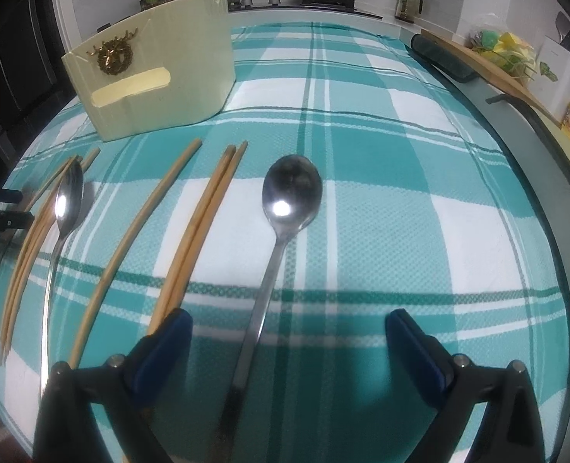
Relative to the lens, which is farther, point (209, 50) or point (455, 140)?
point (455, 140)

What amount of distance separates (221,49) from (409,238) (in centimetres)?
23.7

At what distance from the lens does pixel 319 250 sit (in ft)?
0.42

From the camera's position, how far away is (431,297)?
0.367 feet

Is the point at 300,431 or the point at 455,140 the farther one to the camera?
the point at 455,140

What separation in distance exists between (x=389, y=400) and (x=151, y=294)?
13.8 cm

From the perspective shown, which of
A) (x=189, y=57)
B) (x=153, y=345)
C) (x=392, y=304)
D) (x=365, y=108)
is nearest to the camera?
(x=153, y=345)

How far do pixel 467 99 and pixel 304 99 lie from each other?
283 millimetres

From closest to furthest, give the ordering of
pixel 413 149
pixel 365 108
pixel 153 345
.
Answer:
pixel 153 345, pixel 413 149, pixel 365 108

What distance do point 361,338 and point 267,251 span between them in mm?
68

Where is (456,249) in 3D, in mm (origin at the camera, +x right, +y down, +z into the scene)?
(113, 11, 126)

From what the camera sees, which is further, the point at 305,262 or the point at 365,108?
the point at 365,108

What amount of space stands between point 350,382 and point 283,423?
0.04m

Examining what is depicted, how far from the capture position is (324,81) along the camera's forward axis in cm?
24.6

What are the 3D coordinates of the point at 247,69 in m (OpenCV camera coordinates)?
(-0.054, -0.230, 0.276)

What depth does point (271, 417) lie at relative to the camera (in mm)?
84

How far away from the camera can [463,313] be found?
10.4 cm

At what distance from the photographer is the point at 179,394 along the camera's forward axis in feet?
0.29

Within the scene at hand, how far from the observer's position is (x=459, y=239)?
130 millimetres

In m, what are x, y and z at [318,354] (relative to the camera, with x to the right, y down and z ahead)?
(0.016, 0.058, 0.101)

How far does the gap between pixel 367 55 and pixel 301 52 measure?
0.12m

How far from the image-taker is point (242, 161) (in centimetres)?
16.8

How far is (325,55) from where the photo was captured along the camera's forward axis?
30.9cm
